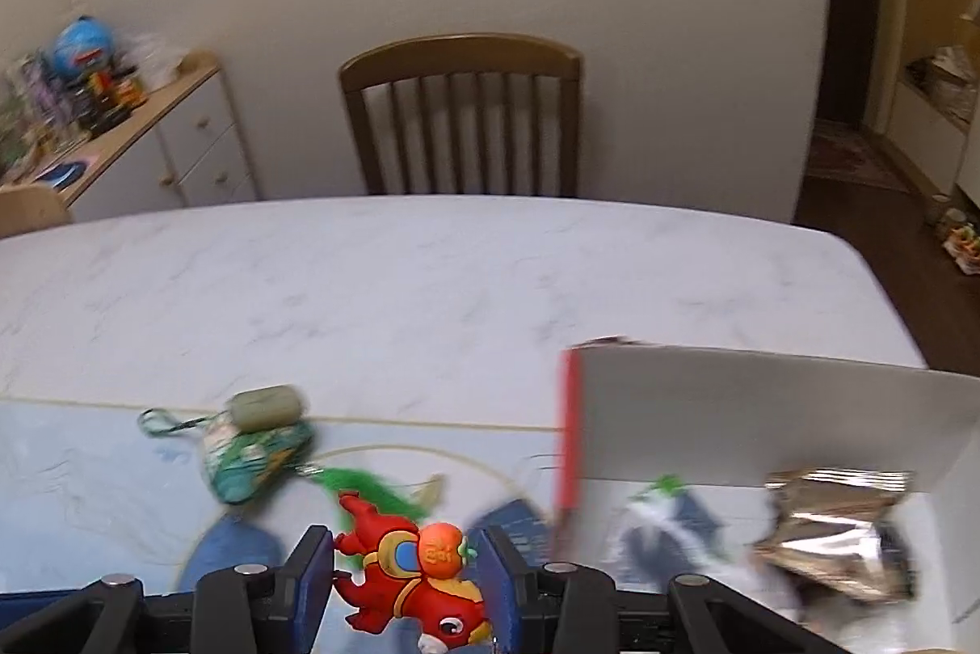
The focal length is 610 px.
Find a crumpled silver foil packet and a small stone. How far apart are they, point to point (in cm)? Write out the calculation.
Crumpled silver foil packet: pixel (830, 536), depth ≈ 24.3 cm
Small stone: pixel (266, 407), depth ≈ 36.7 cm
Offset across the image ≈ 30.5 cm
Depth offset = 36.7 - 24.3 = 12.4 cm
Distance = sqrt(offset across the image^2 + depth offset^2) = sqrt(30.5^2 + 12.4^2) = 32.9 cm
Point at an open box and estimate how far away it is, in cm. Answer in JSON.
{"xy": [773, 407], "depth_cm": 28.2}
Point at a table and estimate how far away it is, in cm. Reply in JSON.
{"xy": [410, 278], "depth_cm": 51.5}
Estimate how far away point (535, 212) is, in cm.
56.1
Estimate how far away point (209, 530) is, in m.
0.370
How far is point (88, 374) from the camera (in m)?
0.497
